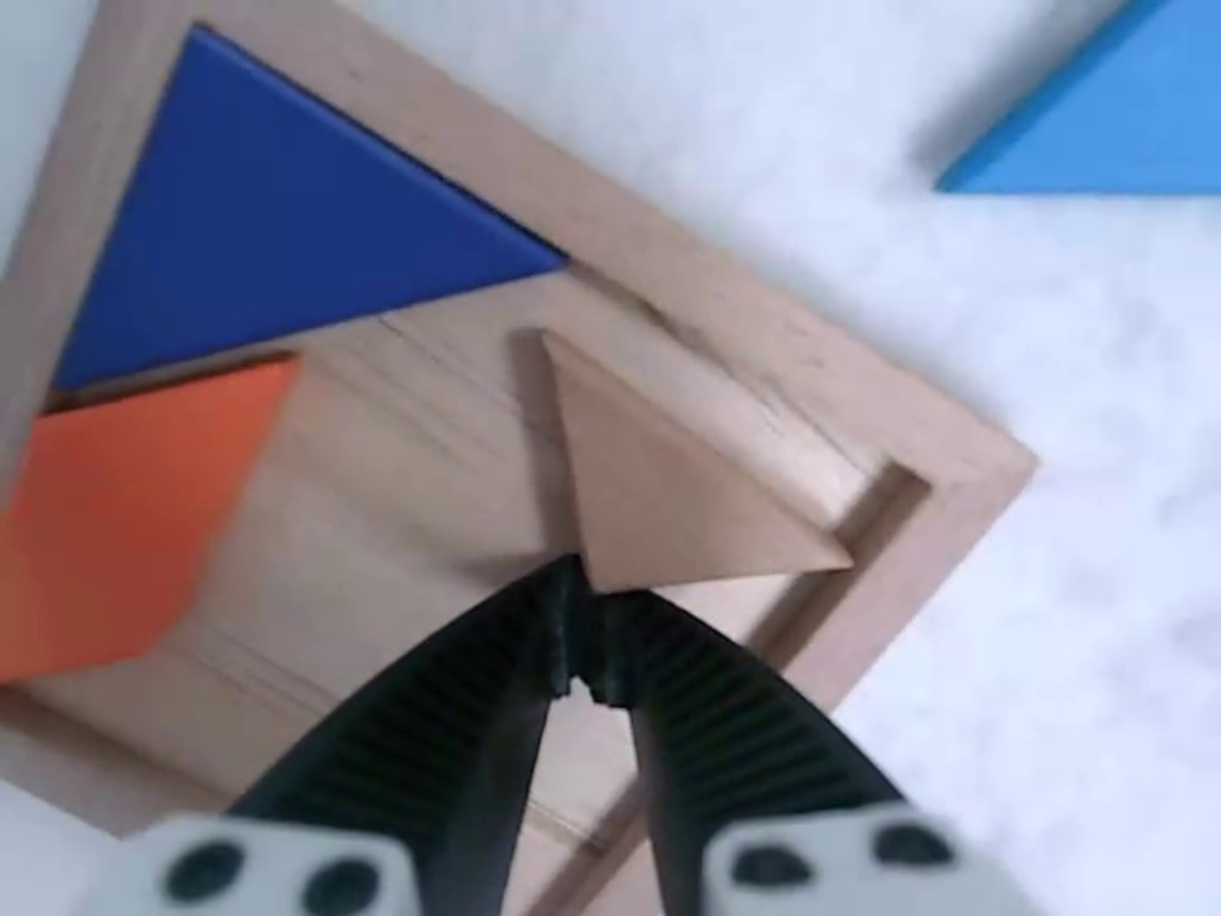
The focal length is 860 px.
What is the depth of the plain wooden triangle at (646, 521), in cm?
11.3
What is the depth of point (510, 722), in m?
0.098
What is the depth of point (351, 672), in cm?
13.3
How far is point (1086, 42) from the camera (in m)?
0.100
